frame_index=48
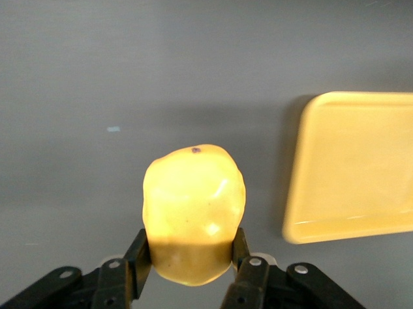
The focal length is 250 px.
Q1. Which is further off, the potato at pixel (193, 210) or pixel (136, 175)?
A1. Pixel (136, 175)

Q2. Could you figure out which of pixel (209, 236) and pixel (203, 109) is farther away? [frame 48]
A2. Pixel (203, 109)

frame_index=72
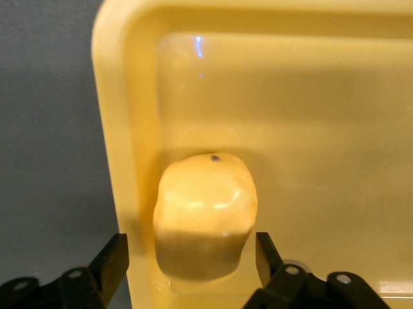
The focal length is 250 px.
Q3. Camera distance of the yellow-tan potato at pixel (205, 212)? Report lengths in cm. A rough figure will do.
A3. 13cm

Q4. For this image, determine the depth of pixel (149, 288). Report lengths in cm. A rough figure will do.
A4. 19cm

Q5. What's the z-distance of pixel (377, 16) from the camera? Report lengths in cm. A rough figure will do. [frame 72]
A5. 12cm

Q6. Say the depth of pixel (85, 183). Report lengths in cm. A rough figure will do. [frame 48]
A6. 36cm

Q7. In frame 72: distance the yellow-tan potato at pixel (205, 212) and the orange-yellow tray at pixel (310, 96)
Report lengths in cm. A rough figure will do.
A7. 9cm

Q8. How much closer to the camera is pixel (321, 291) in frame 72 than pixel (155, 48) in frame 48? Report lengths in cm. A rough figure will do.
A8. 21cm

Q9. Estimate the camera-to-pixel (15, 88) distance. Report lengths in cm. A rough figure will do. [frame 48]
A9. 30cm

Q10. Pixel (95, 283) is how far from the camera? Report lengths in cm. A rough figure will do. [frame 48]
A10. 11cm

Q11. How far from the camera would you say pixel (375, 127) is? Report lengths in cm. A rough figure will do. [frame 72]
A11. 16cm

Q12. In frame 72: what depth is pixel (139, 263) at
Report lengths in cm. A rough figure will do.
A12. 18cm

